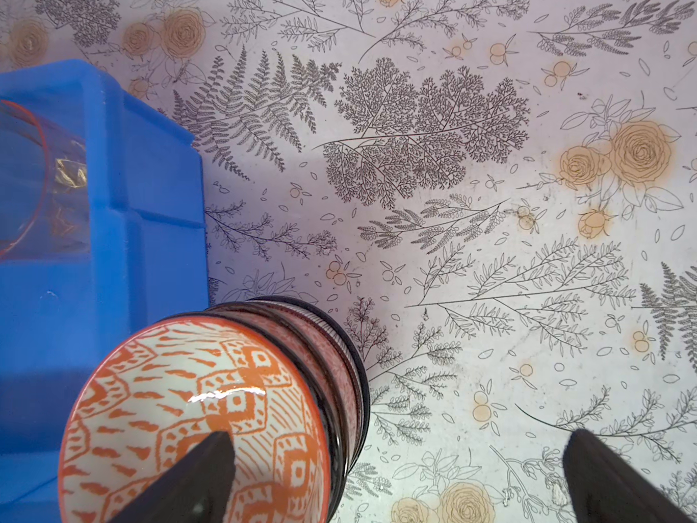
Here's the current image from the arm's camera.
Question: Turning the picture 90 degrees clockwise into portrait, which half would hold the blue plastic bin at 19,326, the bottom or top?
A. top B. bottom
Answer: A

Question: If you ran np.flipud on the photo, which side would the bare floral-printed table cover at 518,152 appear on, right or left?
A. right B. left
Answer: A

